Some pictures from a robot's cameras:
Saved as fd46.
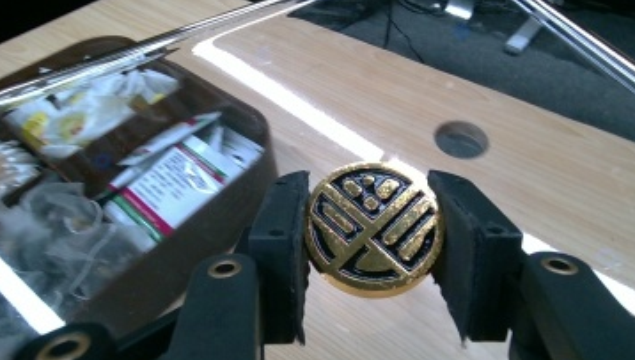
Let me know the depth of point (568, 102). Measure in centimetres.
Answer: ~132.4 cm.
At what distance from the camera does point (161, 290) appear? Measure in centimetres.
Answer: ~25.5 cm.
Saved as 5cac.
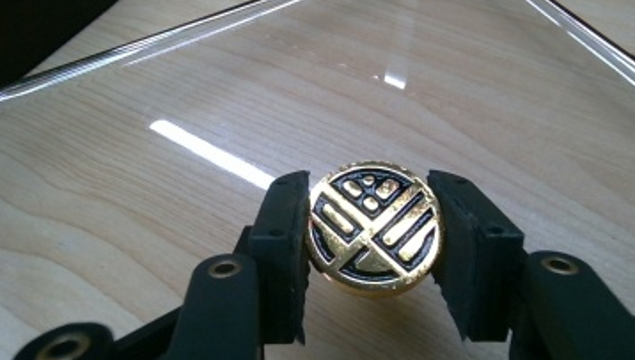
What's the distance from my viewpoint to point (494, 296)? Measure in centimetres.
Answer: ~7.1 cm.
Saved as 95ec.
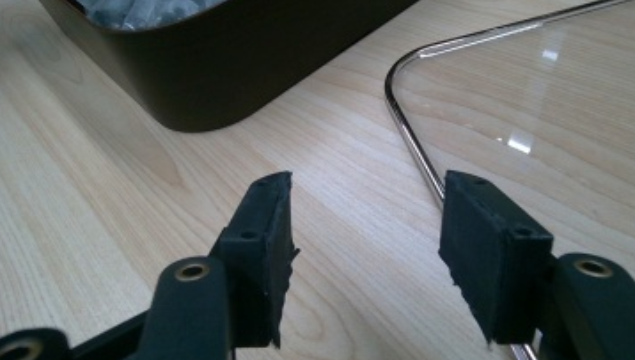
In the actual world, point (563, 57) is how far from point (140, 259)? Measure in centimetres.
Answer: ~24.0 cm.
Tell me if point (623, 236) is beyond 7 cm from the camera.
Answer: Yep.
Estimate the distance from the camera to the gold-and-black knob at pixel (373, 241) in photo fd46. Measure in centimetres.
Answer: ~8.6 cm.
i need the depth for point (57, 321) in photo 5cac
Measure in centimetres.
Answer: ~13.1 cm.
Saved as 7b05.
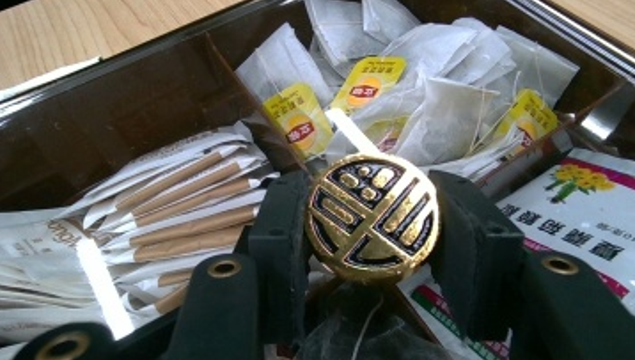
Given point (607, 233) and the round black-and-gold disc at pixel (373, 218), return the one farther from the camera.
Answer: Point (607, 233).
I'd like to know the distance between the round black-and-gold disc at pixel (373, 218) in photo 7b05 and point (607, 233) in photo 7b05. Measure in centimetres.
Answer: ~8.7 cm.
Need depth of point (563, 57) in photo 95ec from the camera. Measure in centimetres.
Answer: ~20.6 cm.
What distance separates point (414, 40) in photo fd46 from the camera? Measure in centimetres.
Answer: ~163.0 cm.
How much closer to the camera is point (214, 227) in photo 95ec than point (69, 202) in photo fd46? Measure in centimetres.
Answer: 8.5 cm.
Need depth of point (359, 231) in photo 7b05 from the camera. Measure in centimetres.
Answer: ~8.6 cm.
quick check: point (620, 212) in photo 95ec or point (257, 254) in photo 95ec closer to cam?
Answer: Point (257, 254) in photo 95ec.
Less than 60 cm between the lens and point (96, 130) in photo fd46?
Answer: Yep.
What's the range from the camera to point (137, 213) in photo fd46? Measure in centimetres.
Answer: ~26.4 cm.
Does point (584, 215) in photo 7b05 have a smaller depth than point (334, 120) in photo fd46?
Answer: Yep.
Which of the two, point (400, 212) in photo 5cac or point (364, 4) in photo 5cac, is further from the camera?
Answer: Point (364, 4) in photo 5cac.
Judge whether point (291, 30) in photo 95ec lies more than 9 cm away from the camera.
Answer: Yep.
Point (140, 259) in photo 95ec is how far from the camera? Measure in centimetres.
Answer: ~17.3 cm.
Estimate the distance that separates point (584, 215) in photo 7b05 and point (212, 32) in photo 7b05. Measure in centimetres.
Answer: ~16.5 cm.
